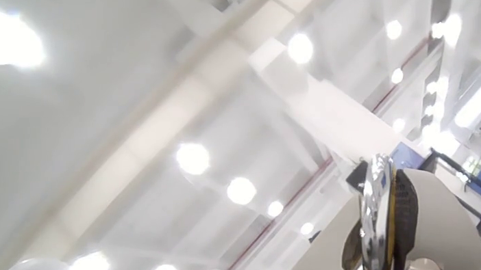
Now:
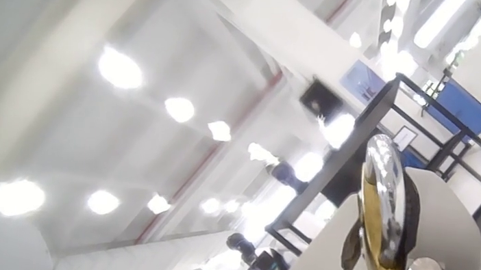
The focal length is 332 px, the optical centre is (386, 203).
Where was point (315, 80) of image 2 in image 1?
[361, 162]
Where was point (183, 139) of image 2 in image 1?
[241, 218]
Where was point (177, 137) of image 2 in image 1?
[235, 217]
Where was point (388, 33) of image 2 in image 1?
[429, 117]
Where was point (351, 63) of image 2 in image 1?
[394, 145]
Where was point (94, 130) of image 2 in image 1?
[165, 210]
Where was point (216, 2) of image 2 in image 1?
[278, 99]
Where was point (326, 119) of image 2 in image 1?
hidden
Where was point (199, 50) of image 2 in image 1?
[260, 140]
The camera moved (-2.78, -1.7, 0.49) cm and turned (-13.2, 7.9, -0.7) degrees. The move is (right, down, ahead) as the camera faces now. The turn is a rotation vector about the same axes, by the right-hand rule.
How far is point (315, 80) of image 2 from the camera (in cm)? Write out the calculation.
In image 1: (361, 162)
Lens distortion: small
Corrected for the turn = (361, 162) rotated by (13.2, -7.9, 0.7) degrees = (312, 78)
Disparity in x = 312 − 315 = -3 px, too small to triangulate
Depth ≈ 393.7 cm
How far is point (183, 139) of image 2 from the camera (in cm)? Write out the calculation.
In image 1: (241, 218)
Lens distortion: small
Corrected for the turn = (241, 218) rotated by (13.2, -7.9, 0.7) degrees = (180, 137)
Disparity in x = 180 − 183 = -3 px, too small to triangulate
Depth ≈ 445.3 cm
